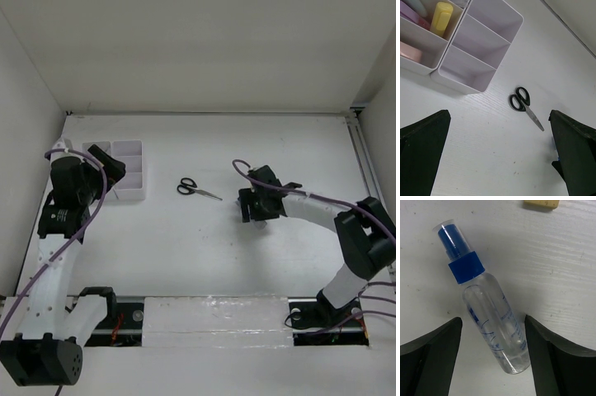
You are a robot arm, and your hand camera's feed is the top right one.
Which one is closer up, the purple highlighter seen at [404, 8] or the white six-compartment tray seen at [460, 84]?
The purple highlighter is closest.
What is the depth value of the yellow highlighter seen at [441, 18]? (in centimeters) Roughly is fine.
Roughly 24 cm from the viewpoint.
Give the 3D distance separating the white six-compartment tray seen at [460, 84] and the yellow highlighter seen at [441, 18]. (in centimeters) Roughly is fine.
Somewhere around 11 cm.
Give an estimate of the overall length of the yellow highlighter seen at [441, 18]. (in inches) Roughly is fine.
Somewhere around 2 in.
